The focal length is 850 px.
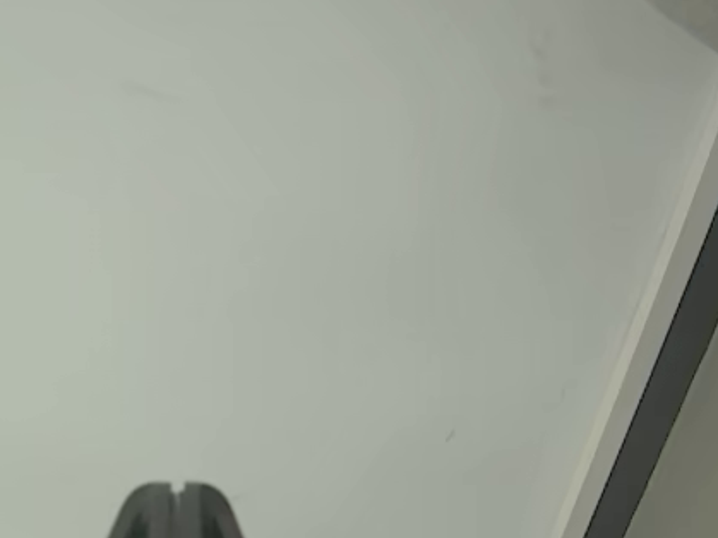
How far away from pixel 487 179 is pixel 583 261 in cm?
10.9

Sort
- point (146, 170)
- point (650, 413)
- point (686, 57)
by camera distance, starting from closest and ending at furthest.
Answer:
point (146, 170) → point (686, 57) → point (650, 413)

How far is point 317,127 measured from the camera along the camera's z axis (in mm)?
624

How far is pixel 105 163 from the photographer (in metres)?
0.593

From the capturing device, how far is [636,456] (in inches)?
30.68

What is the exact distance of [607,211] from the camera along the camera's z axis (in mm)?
703

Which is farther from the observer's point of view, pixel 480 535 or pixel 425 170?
pixel 480 535

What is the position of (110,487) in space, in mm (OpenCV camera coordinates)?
(-210, 181, 673)

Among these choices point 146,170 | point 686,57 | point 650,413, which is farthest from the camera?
point 650,413

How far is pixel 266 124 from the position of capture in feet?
2.014

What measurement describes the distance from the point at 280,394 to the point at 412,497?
16.5 cm

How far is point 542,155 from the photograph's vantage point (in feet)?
2.211

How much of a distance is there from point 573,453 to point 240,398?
0.999 feet

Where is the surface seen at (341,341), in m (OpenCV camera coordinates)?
(-0.015, 0.057, 0.683)

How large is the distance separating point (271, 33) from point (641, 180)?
0.983ft

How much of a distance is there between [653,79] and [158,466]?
46.3 cm

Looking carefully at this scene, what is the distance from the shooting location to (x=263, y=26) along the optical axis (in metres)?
0.593

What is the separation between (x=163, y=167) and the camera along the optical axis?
604 mm

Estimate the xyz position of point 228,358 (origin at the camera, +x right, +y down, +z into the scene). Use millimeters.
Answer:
(-104, 69, 663)

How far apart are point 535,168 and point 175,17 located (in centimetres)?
28.0

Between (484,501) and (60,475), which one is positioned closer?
(60,475)

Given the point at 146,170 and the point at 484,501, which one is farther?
the point at 484,501

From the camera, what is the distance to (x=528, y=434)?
0.756 meters
